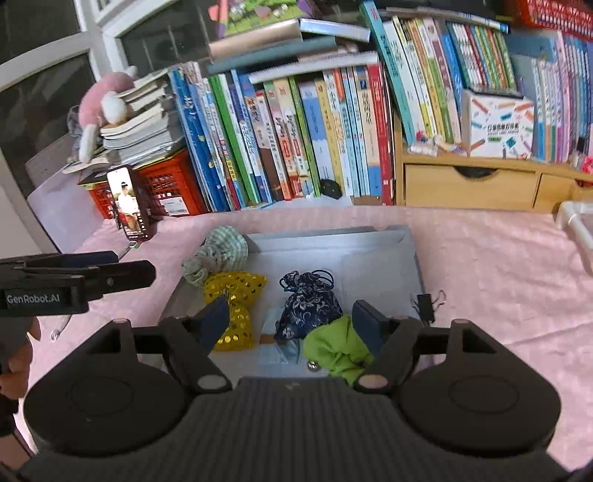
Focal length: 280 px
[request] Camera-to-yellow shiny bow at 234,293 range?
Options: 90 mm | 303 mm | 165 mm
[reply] 303 mm
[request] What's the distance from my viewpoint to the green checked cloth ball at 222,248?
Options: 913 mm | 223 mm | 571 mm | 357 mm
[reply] 357 mm
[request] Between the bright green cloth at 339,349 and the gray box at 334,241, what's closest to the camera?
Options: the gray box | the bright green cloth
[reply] the bright green cloth
